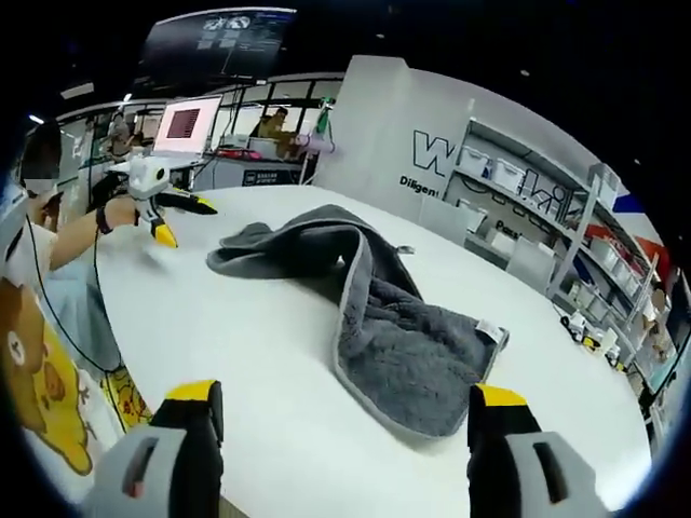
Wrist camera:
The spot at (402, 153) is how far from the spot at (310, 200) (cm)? Roughly 208.2cm in a straight line.
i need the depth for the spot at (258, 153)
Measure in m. Estimated at 2.256m.
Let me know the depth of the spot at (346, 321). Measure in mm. It's 248mm away.
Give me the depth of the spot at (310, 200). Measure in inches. Roughly 37.8in.
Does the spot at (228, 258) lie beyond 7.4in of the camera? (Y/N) Y.
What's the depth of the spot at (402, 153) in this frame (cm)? The spot at (402, 153) sits about 244.9cm away.
